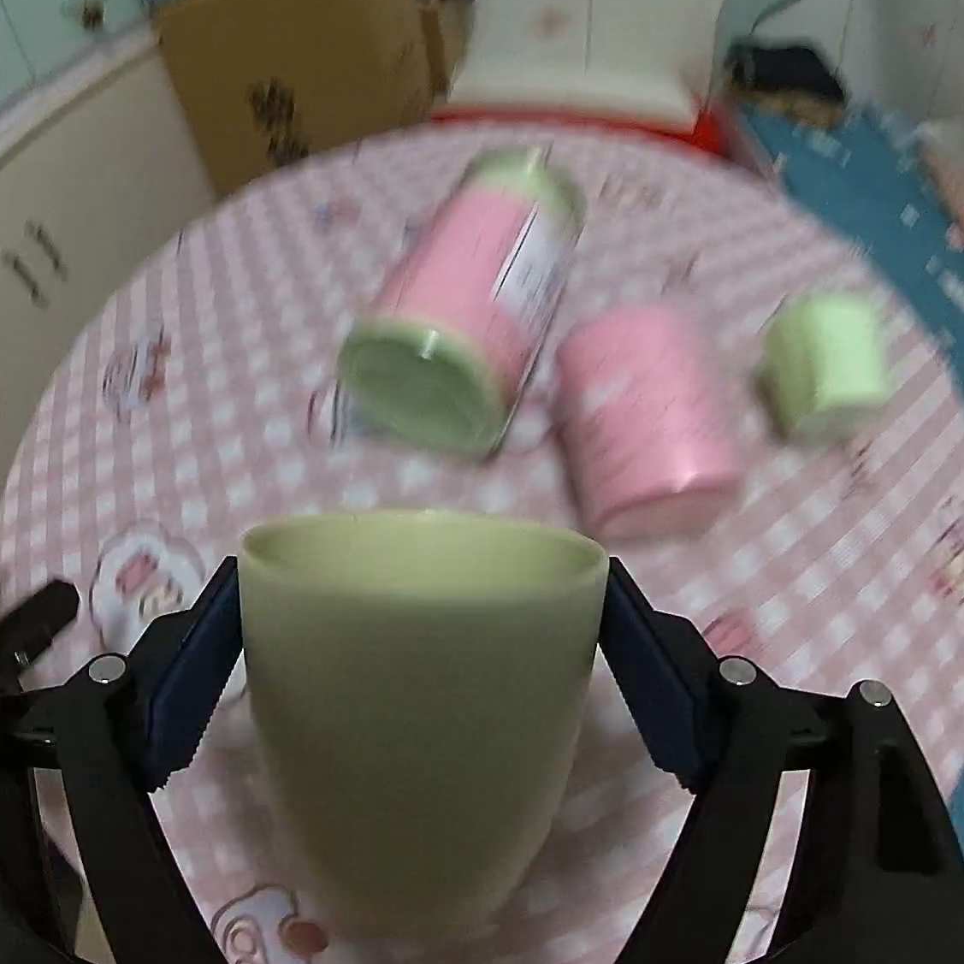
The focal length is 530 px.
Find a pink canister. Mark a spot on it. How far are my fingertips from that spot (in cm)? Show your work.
Where the fingertips would meet: at (421, 574), depth ~ 12.9 cm
Pink canister: at (439, 359), depth ~ 17.1 cm
Forward = object depth - fingertip depth = 17.1 - 12.9 = 4.2 cm
Right of the fingertips ~ 0.6 cm
Down from the fingertips ~ -5.9 cm
Straight-line distance = sqrt(forward**2 + right**2 + down**2) = sqrt(4.2**2 + 0.6**2 + (-5.9)**2) = 7.3 cm
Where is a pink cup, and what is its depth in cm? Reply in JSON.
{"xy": [647, 440], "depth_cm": 15.1}
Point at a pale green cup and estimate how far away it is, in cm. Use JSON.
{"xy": [419, 653], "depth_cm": 7.3}
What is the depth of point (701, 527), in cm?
17.2
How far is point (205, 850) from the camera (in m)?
0.135
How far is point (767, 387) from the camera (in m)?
0.213
